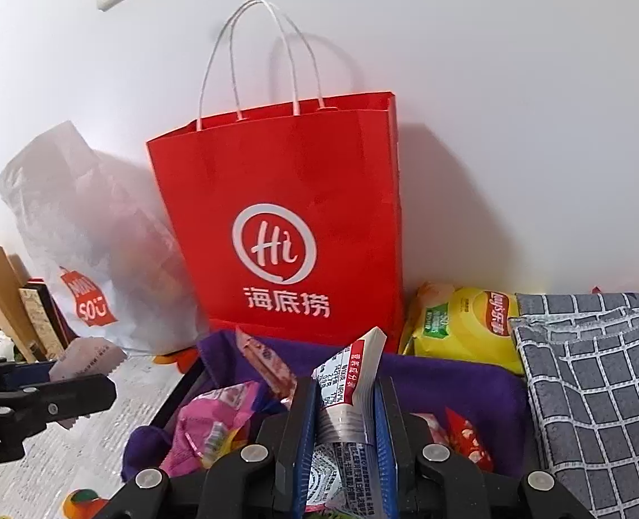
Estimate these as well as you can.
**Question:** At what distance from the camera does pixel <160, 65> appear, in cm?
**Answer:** About 36 centimetres from the camera.

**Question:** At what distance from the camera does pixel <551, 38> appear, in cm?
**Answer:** About 24 centimetres from the camera.

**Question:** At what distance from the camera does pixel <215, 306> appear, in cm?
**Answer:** About 39 centimetres from the camera.

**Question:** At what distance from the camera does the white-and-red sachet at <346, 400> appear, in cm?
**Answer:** About 10 centimetres from the camera.

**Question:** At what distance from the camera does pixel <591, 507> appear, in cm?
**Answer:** About 14 centimetres from the camera.

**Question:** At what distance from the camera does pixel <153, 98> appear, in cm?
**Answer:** About 38 centimetres from the camera.

